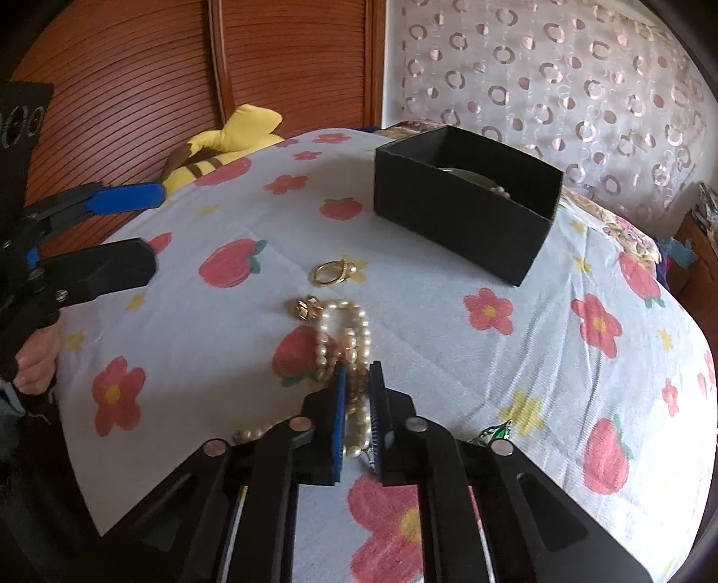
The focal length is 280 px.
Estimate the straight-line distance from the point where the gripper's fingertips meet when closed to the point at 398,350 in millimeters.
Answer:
25

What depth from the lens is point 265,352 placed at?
139 mm

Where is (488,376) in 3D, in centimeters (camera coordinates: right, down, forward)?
(6.8, 3.8, 12.8)

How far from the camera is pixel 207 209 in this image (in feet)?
0.766

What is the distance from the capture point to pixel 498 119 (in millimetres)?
1406

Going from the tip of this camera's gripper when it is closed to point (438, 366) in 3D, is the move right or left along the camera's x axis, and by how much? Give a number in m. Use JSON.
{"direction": "right", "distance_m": 0.040}

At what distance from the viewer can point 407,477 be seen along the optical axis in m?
0.065

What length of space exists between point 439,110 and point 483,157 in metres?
1.960

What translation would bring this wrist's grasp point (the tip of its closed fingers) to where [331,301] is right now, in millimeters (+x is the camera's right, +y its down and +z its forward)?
(-16, -37, 27)

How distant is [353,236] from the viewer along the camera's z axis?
7.80 inches

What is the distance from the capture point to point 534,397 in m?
0.119

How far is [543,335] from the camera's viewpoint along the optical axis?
0.143m

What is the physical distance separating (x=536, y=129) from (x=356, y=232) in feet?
6.358

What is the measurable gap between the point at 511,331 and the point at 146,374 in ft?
0.721

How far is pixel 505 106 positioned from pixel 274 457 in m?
2.098

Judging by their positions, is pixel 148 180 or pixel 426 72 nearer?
pixel 148 180

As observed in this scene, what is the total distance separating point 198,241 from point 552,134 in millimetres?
2033

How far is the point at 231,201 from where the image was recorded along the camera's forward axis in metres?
0.241

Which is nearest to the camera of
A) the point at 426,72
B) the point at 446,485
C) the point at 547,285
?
the point at 446,485

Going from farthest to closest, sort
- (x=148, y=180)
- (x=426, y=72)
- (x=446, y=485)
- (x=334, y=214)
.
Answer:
1. (x=426, y=72)
2. (x=148, y=180)
3. (x=334, y=214)
4. (x=446, y=485)

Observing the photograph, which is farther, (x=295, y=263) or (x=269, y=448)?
(x=295, y=263)

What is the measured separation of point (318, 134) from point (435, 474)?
1.441 ft

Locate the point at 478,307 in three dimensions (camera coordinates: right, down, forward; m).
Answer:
(0.073, 0.003, 0.157)

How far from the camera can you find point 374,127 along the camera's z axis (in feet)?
3.629

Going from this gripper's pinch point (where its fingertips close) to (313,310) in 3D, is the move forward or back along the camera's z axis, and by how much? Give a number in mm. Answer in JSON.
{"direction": "forward", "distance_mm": 23}

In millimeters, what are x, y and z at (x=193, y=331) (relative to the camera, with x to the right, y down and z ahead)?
(-99, 17, 146)

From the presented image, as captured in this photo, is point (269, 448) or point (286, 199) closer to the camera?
point (269, 448)
